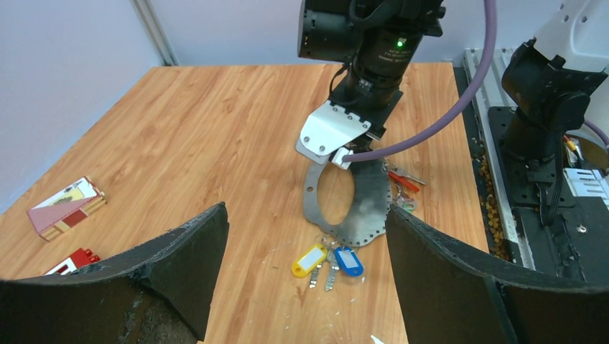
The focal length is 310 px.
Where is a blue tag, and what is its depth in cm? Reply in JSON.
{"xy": [352, 266], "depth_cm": 34.5}
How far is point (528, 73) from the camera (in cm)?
35.0
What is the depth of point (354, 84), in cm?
34.2
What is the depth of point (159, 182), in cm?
49.2
